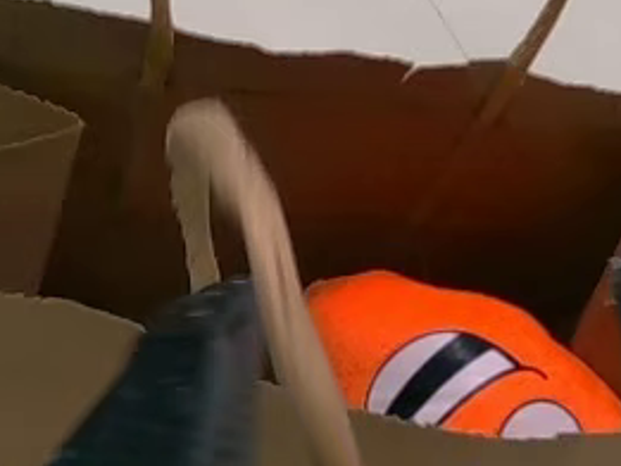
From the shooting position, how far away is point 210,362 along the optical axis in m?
0.080

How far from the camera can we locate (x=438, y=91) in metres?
0.208

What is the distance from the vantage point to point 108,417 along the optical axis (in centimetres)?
7.4

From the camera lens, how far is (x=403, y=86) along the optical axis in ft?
0.673

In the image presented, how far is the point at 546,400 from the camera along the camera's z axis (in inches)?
7.97

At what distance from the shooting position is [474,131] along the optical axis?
0.218 meters

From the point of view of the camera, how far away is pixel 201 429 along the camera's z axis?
7.2cm

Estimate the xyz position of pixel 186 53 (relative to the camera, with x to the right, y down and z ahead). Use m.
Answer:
(-0.024, -0.036, 0.188)

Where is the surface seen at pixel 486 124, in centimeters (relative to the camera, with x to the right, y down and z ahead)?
(4.1, -2.5, 21.7)

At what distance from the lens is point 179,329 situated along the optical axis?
0.281 ft

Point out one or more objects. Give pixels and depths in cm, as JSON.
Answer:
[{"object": "carrot", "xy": [460, 364], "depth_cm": 20.6}]
